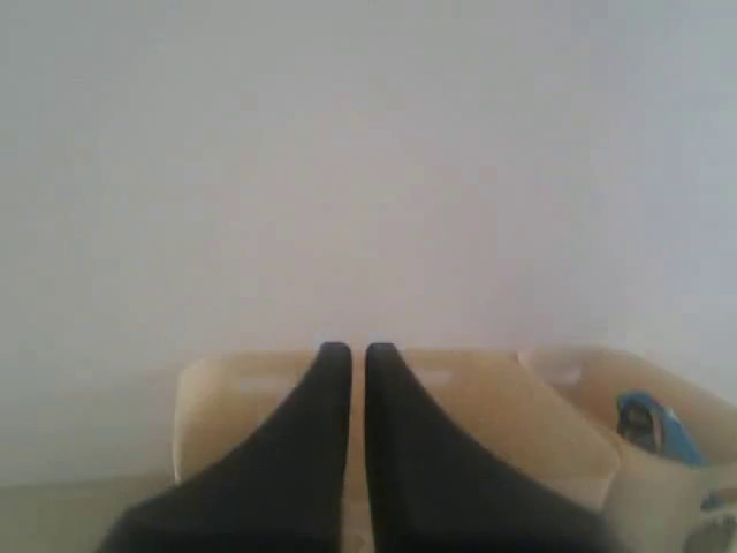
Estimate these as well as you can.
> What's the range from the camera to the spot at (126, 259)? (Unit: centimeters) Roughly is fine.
It's 58 cm away.
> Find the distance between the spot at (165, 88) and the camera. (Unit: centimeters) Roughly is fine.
It's 55 cm away.
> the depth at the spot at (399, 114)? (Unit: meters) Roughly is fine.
0.59 m or so.
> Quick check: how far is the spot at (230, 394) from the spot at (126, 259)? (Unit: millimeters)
Best guess: 177 mm.
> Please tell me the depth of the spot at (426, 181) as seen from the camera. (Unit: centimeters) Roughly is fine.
Somewhere near 62 cm.
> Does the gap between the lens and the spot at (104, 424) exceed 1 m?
no
